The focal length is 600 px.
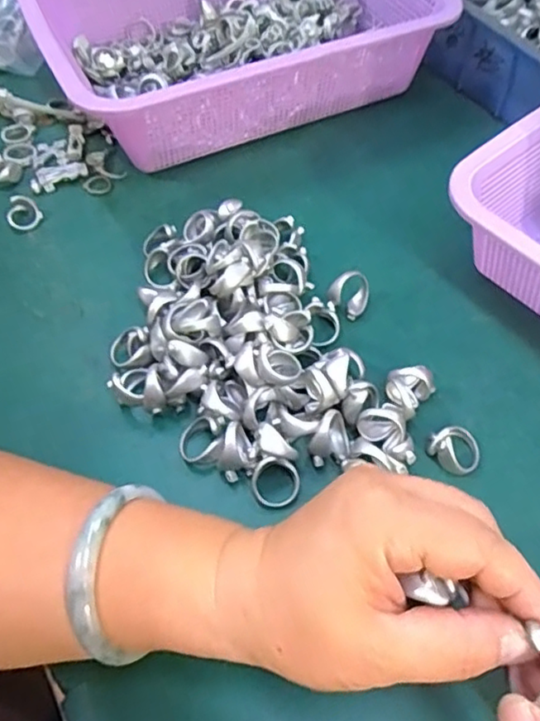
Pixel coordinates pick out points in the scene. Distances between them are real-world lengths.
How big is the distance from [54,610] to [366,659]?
0.393 feet

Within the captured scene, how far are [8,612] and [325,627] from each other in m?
0.125

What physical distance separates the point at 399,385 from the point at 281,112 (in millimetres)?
248

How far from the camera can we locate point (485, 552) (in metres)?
0.200

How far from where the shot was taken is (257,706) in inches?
10.60

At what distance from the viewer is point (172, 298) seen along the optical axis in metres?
0.364

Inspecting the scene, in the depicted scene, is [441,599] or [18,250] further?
[18,250]

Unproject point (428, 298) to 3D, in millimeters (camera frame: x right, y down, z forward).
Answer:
(104, -41, 388)

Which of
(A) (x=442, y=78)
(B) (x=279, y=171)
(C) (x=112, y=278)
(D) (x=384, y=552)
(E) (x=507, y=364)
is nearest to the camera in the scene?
(D) (x=384, y=552)

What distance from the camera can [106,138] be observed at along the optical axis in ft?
1.577

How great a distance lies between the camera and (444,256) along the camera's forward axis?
406mm

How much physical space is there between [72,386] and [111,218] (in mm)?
136

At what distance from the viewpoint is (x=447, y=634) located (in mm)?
200

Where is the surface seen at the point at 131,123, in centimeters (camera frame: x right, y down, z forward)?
(-8.9, -15.3, 38.7)

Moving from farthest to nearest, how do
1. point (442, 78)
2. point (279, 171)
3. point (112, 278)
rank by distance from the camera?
point (442, 78)
point (279, 171)
point (112, 278)

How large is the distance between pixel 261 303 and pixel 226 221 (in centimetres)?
7.5

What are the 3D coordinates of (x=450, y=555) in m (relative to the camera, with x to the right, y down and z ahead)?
(0.060, 0.064, 0.200)

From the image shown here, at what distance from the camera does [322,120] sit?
0.485 m

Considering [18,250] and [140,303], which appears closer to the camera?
[140,303]

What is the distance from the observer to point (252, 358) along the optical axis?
32.6cm

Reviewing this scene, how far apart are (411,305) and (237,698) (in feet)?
0.778

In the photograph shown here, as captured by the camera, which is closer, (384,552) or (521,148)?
(384,552)

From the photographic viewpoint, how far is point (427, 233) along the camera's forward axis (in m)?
0.418
